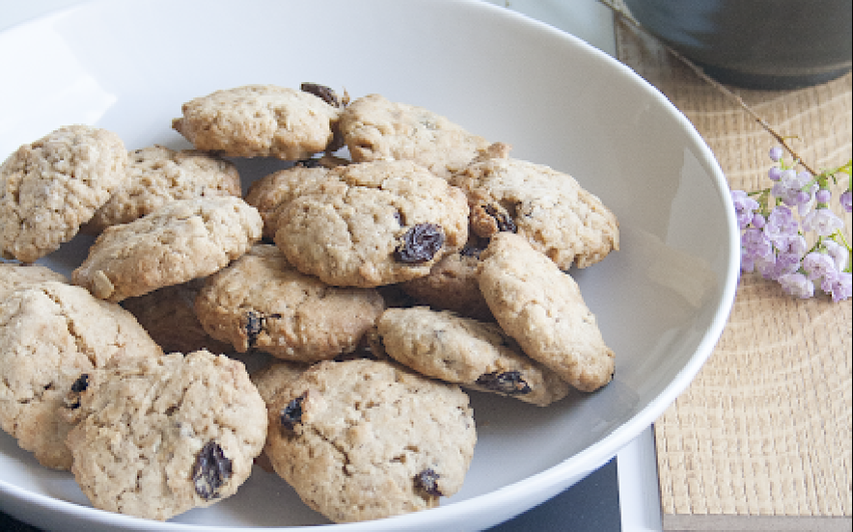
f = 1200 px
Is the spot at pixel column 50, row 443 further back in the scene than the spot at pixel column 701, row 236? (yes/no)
no

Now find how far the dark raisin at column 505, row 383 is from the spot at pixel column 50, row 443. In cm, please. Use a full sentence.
A string stretched from the spot at pixel column 50, row 443 to the dark raisin at column 505, row 383 would measure 12.5 cm.

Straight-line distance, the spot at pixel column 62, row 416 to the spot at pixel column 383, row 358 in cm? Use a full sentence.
Taking depth into account, the spot at pixel column 62, row 416 and the spot at pixel column 383, row 358 are 9.0 cm apart.

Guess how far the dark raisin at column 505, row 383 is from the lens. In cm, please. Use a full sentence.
The dark raisin at column 505, row 383 appears at a camera distance of 33.3 cm.

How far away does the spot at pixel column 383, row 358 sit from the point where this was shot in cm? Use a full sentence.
Measured from the camera, the spot at pixel column 383, row 358 is 34.6 cm away.

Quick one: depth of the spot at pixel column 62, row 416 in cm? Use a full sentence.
From the lens, the spot at pixel column 62, row 416 is about 31.9 cm away.

